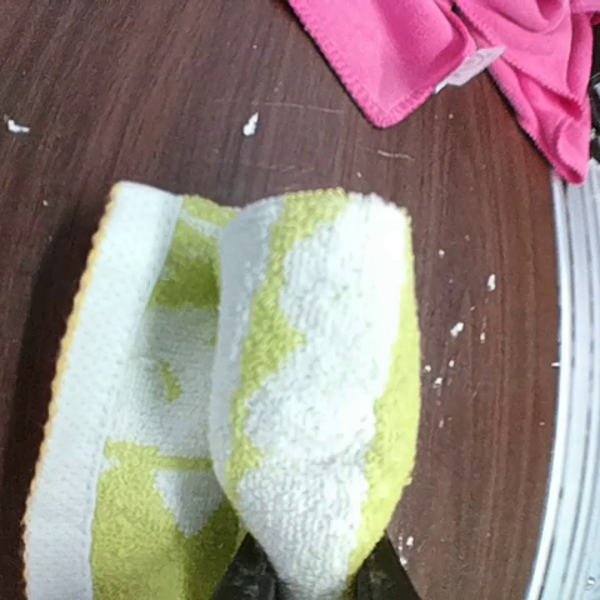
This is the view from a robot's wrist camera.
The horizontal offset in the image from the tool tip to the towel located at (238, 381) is 0.013 m left.
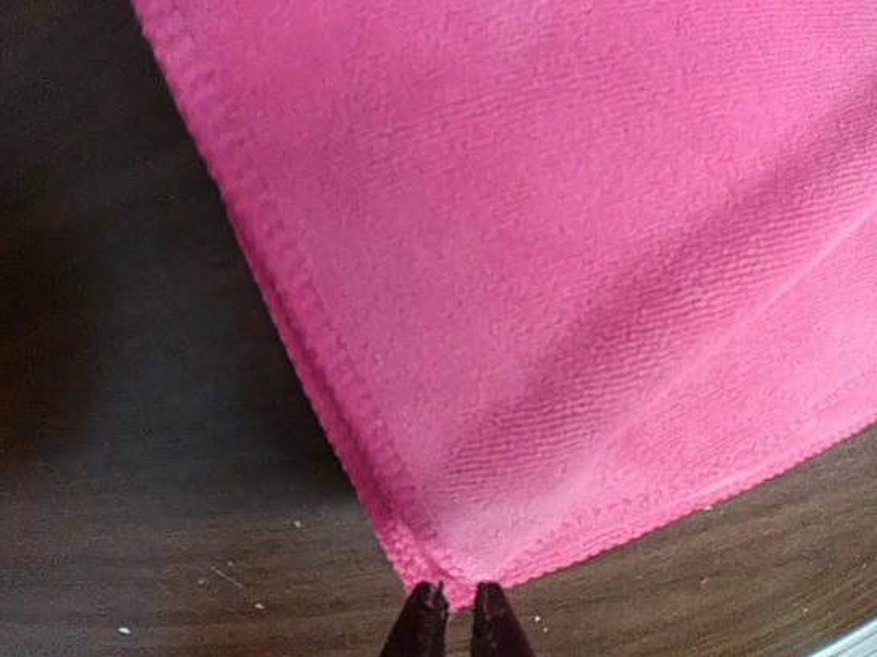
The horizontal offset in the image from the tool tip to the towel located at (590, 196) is 0.022 m right.
